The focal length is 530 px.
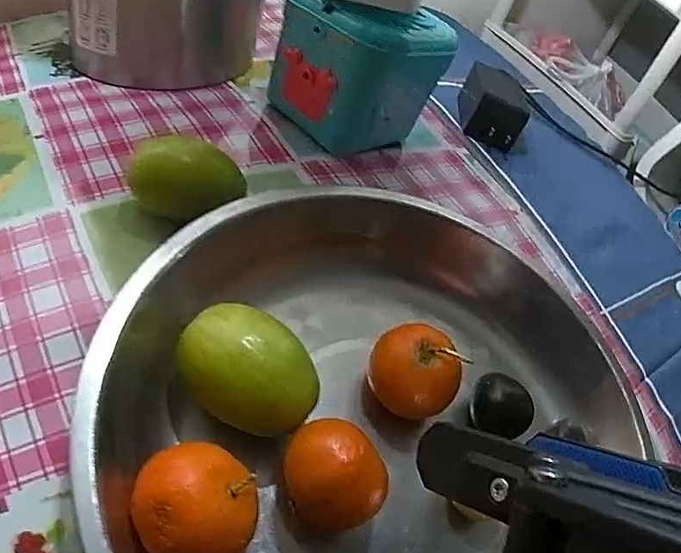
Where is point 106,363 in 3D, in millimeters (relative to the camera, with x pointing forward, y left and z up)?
(152, 72, -25)

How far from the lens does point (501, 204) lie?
0.34 metres

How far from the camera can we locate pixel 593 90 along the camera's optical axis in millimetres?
558

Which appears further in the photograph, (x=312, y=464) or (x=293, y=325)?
(x=293, y=325)

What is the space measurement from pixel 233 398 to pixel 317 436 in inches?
1.16

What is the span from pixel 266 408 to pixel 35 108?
0.777ft

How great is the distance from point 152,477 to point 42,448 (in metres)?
0.06

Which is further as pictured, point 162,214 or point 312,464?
point 162,214

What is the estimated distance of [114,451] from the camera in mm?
144

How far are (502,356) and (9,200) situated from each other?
24.8 centimetres

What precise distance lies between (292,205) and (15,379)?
5.15 inches

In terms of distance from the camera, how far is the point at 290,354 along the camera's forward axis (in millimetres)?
173

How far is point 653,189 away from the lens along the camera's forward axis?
46.3cm

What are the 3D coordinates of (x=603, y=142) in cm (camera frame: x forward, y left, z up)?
(53.1, -29.1, 16.5)

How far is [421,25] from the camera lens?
0.27 metres

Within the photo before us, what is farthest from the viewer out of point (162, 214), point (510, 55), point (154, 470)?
point (510, 55)

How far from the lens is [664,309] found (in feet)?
1.14

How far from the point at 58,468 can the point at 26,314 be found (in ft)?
0.22

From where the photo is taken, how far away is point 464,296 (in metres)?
0.26

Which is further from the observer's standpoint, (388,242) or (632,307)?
(632,307)

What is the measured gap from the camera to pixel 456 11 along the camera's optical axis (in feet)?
1.99

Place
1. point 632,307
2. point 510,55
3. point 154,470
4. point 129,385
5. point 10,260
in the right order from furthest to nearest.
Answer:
point 510,55 > point 632,307 > point 10,260 > point 129,385 > point 154,470

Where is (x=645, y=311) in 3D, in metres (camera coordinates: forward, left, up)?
(0.334, -0.216, -0.008)
